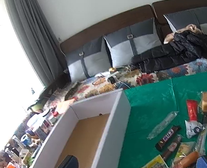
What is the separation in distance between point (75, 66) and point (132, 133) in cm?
139.8

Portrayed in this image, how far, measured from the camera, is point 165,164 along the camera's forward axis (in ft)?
0.945

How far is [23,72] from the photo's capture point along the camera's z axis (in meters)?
1.832

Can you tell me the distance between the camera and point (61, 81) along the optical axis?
6.317ft

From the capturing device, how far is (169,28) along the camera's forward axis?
131.2 centimetres

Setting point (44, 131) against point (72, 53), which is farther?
point (72, 53)

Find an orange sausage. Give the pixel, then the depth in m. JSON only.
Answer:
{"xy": [188, 160], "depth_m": 0.245}

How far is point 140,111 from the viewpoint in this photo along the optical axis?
567mm

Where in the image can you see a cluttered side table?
[20,154]

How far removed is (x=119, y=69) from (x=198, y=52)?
784mm

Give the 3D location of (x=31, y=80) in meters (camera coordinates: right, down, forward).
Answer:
(-1.086, -0.113, 1.913)

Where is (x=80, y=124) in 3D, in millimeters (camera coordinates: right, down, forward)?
(-125, 208, 716)

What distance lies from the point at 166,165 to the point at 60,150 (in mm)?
475

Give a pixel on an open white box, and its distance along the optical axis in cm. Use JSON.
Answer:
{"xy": [87, 132], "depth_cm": 63.6}

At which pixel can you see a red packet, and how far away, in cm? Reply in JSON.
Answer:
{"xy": [191, 109], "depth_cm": 38.3}

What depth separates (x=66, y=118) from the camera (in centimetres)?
68.1

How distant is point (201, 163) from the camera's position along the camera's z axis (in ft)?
0.239

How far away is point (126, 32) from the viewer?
142.6 centimetres

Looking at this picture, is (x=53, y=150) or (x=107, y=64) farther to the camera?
(x=107, y=64)

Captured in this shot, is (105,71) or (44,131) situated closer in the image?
(44,131)

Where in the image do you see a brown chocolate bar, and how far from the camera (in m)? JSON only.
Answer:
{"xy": [168, 138], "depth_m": 0.352}

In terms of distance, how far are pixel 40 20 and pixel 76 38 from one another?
696 millimetres
